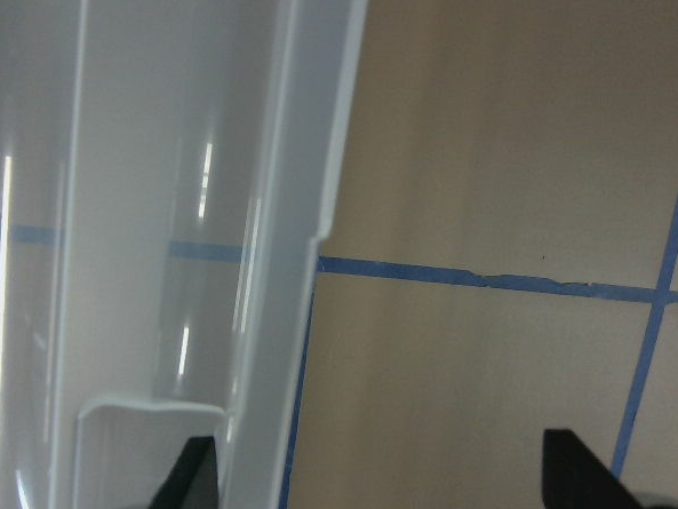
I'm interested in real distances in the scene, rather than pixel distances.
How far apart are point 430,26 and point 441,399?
0.772 feet

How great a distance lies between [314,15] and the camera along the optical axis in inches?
11.72

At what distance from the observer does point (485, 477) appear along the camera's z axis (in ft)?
1.230

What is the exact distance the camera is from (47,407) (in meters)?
0.334

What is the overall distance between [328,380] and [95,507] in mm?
177

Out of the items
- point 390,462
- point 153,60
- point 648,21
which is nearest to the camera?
point 153,60

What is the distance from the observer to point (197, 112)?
0.994 feet

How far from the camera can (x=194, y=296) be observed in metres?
0.327

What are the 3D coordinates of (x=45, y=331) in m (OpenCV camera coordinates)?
(-0.179, 0.047, 0.323)

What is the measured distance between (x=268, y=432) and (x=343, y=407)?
0.052 m

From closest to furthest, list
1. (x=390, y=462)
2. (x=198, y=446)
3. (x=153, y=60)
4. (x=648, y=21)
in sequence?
(x=198, y=446)
(x=153, y=60)
(x=648, y=21)
(x=390, y=462)

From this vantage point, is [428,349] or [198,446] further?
[428,349]

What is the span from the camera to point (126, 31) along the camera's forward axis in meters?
0.290

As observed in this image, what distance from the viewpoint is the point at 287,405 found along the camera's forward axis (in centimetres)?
34.9

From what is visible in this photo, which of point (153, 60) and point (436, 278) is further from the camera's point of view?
point (436, 278)

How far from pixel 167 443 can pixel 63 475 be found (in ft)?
0.232

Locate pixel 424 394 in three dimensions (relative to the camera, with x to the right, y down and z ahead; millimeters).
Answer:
(57, 93, 356)

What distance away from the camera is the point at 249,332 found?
13.20 inches

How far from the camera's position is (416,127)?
1.040ft

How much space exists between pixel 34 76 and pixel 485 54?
25.4cm

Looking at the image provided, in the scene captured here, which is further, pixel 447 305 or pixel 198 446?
pixel 447 305

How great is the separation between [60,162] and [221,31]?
0.118 meters

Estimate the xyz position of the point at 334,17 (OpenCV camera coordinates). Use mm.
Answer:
(-3, -133, 299)
